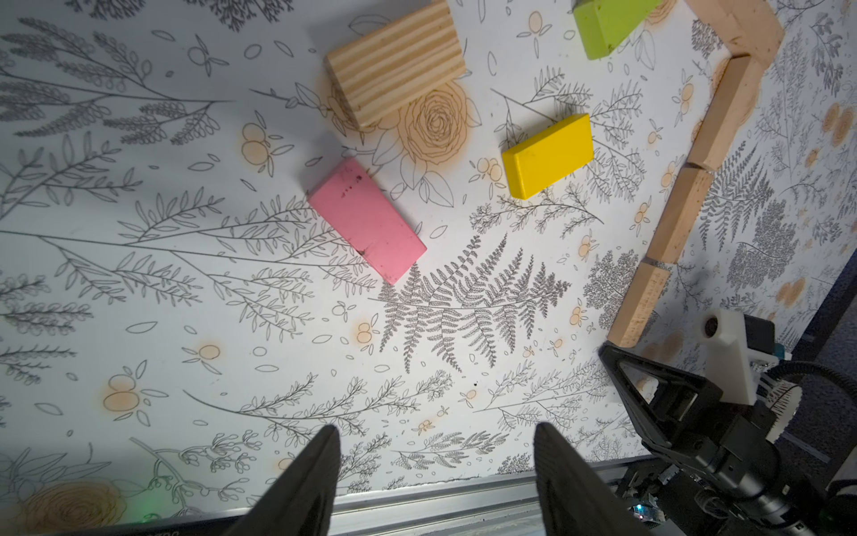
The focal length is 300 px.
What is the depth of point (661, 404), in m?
0.28
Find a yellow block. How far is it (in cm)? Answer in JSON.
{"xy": [558, 151], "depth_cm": 18.4}
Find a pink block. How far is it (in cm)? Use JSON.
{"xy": [349, 202], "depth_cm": 14.4}
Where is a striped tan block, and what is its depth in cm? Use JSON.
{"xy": [385, 69], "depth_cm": 13.2}
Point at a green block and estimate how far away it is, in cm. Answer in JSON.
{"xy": [608, 19], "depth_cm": 16.8}
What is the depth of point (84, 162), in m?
0.12
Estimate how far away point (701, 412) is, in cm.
25.9
